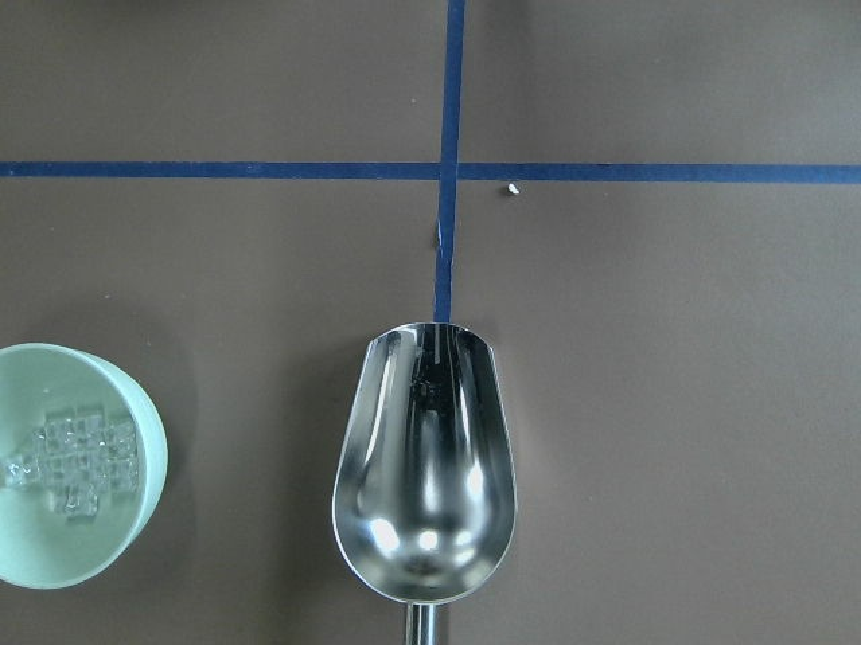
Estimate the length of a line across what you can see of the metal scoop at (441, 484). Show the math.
Physical size ≈ 9.6 cm
Opposite edges: (335, 484), (514, 484)
Apparent size = 514 − 335 = 179 px
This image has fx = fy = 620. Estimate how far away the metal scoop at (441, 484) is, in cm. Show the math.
Distance = focal length × physical size ÷ apparent size = 620 × 9.6 ÷ 179 = 33.3 cm
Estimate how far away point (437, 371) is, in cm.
34.8
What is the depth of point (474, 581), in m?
0.315
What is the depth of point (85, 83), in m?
0.397
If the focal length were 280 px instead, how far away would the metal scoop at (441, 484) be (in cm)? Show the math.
Distance = focal length × physical size ÷ apparent size = 280 × 9.6 ÷ 179 = 15.0 cm
